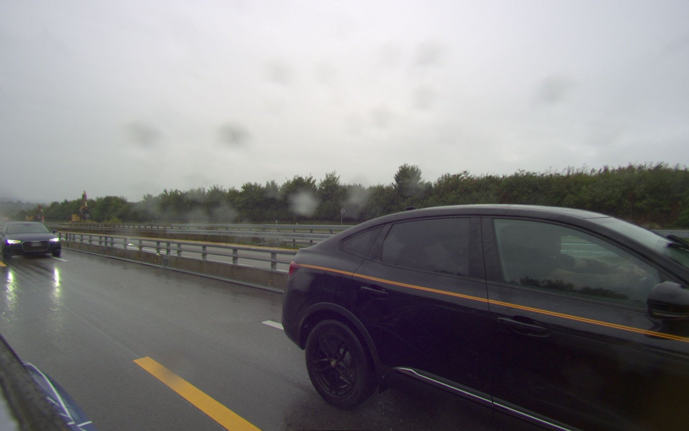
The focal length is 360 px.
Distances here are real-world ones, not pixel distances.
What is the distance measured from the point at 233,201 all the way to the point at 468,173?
44.1m

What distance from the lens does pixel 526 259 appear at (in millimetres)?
2916

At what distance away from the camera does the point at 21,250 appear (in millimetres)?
14635

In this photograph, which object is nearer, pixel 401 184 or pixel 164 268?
pixel 164 268

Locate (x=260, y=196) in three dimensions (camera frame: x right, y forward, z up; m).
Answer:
(-13.70, 62.29, 2.96)

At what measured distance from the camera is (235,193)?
2720 inches

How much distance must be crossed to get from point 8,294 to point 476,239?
30.9 feet

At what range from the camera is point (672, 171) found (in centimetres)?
2839

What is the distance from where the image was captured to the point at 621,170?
3577 cm

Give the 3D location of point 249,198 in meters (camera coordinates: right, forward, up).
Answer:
(-15.92, 63.42, 2.64)

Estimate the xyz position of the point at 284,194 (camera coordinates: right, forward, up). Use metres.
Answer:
(-8.82, 58.10, 3.09)

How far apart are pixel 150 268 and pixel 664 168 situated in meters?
37.1

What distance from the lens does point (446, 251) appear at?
10.5ft

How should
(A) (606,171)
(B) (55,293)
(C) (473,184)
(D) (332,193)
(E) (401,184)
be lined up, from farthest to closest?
1. (D) (332,193)
2. (E) (401,184)
3. (C) (473,184)
4. (A) (606,171)
5. (B) (55,293)

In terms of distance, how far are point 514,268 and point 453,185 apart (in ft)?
128

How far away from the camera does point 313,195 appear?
55.4m

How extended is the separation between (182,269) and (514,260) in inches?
366

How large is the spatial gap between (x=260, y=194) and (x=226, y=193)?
618 inches

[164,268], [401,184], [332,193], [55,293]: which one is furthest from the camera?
[332,193]

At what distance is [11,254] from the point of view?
1439 centimetres

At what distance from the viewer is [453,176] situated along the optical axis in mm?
41981

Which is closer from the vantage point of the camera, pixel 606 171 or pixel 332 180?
pixel 606 171

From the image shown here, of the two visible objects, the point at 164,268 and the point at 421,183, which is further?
the point at 421,183
